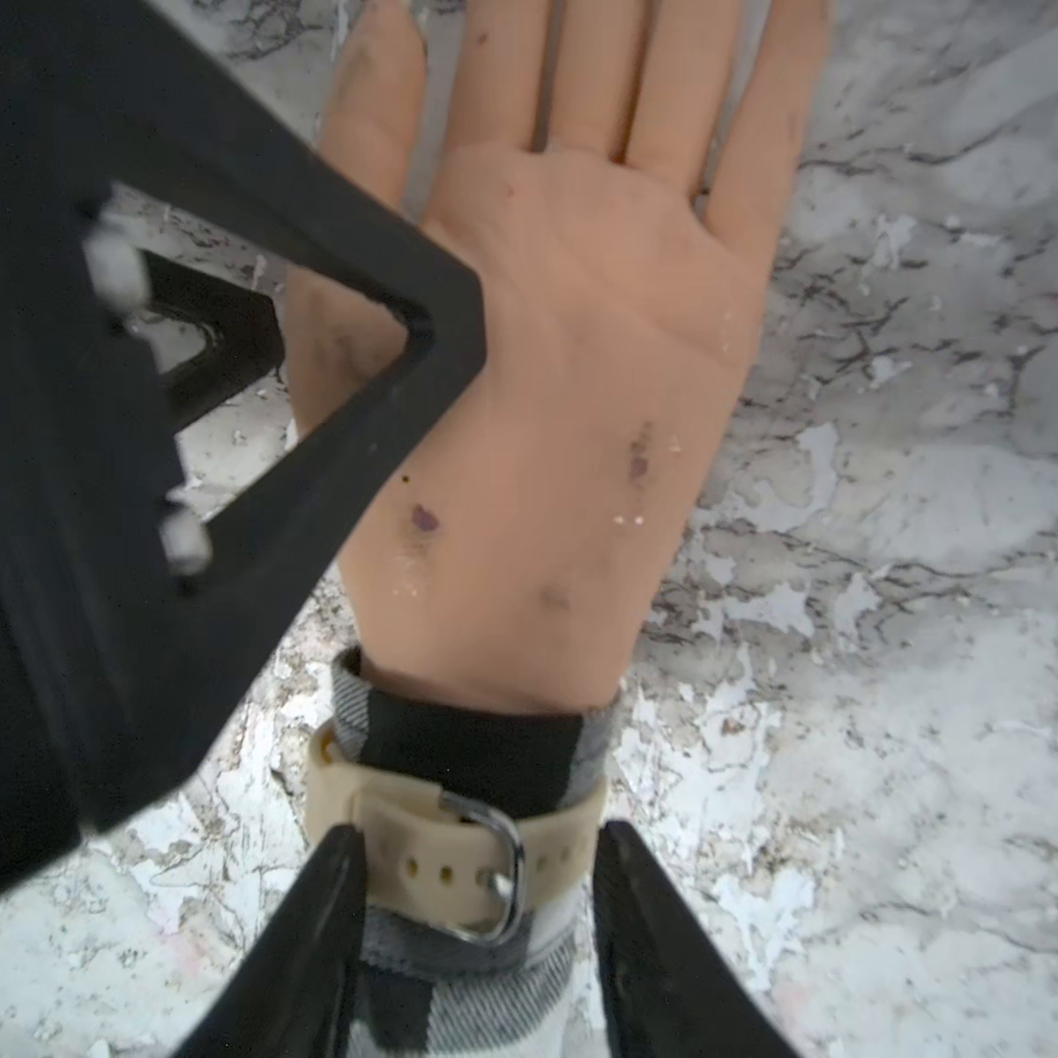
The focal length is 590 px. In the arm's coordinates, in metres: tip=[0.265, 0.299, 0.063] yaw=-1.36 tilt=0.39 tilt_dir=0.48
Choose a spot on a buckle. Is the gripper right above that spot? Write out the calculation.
Buckle: at (500, 871)
Where the gripper would land: (492, 718)
Offset right in the picture ≈ 0.005 m
Offset up in the picture ≈ -0.002 m
Picture right, in the arm's axes = (cos(yaw), sin(yaw)) = (cos(-1.36), sin(-1.36)) = (0.209, -0.978)
Picture up, in the arm's axes = (-sin(yaw), cos(yaw)) = (0.978, 0.209)
Move = offset right · picture right + offset up · picture up = 0.005 · (0.209, -0.978) + (-0.002) · (0.978, 0.209) = (-0.001, -0.005) m
Goal = tip + move = (0.265, 0.299) + (-0.001, -0.005) = (0.264, 0.294) m
Length of the move = √((-0.001)² + (-0.005)²) = 0.005 m
Lined up (within 0.02 m)? 0.005 < 0.02, so yes
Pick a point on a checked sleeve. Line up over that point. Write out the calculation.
Checked sleeve: at (467, 741)
Where the gripper would land: (492, 718)
Offset right in the picture ≈ -0.001 m
Offset up in the picture ≈ 0.016 m, after correcting for the viewing angle (in raw pixels, the point is below the landing spot)
Picture right, in the arm's axes = (cos(yaw), sin(yaw)) = (cos(-1.36), sin(-1.36)) = (0.209, -0.978)
Picture up, in the arm's axes = (-sin(yaw), cos(yaw)) = (0.978, 0.209)
Move = offset right · picture right + offset up · picture up = -0.001 · (0.209, -0.978) + 0.016 · (0.978, 0.209) = (0.015, 0.004) m
Goal = tip + move = (0.265, 0.299) + (0.015, 0.004) = (0.280, 0.303) m
Length of the move = √(0.015² + 0.004²) = 0.016 m
Already lined up (within 0.02 m)? 0.016 < 0.02, so yes
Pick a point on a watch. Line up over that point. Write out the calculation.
Watch: at (420, 860)
Where the gripper would land: (492, 718)
Offset right in the picture ≈ -0.008 m
Offset up in the picture ≈ 0.000 m
Picture right, in the arm's axes = (cos(yaw), sin(yaw)) = (cos(-1.36), sin(-1.36)) = (0.209, -0.978)
Picture up, in the arm's axes = (-sin(yaw), cos(yaw)) = (0.978, 0.209)
Move = offset right · picture right + offset up · picture up = -0.008 · (0.209, -0.978) + 0.000 · (0.978, 0.209) = (-0.002, 0.008) m
Goal = tip + move = (0.265, 0.299) + (-0.002, 0.008) = (0.263, 0.307) m
Length of the move = √((-0.002)² + 0.008²) = 0.008 m
Already lined up (within 0.02 m)? 0.008 < 0.02, so yes
